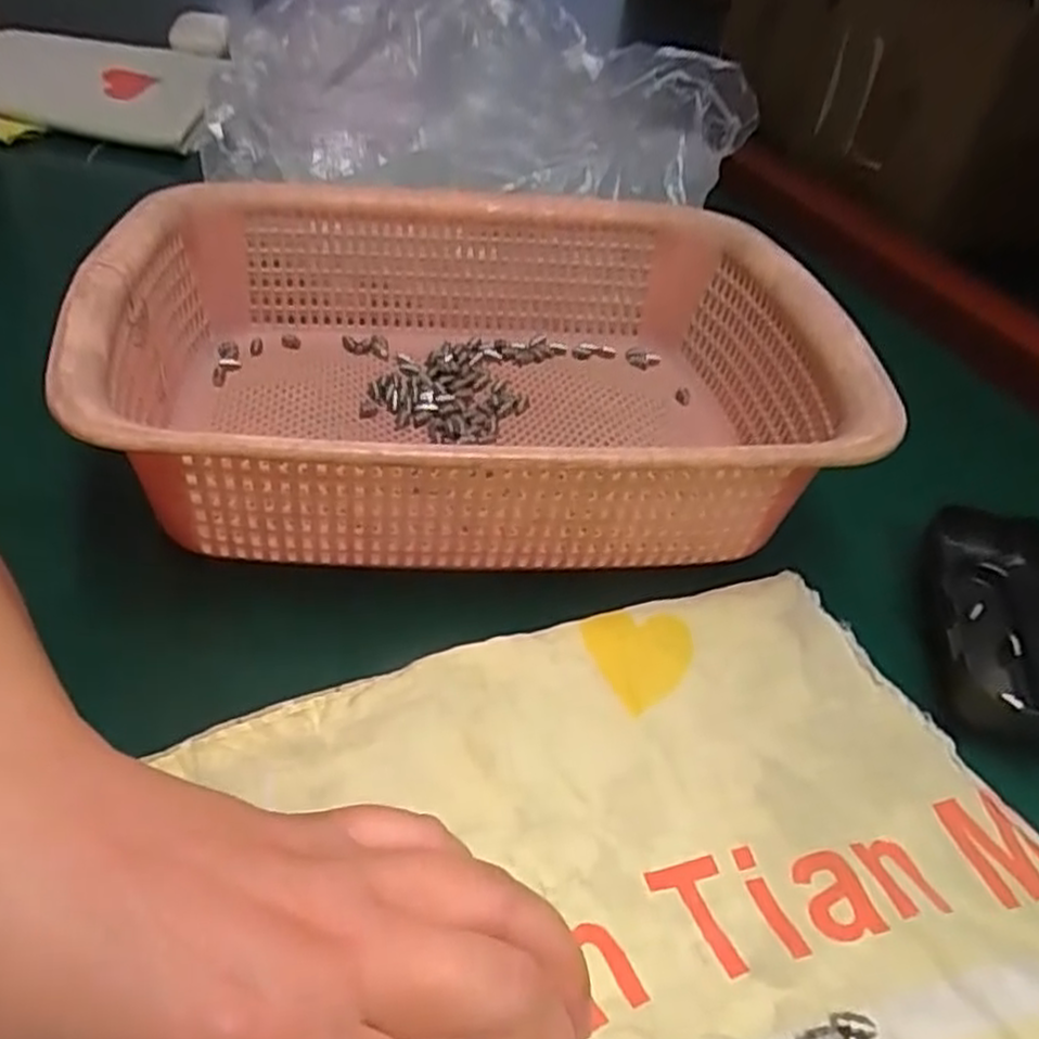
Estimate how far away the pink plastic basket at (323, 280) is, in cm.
34.6
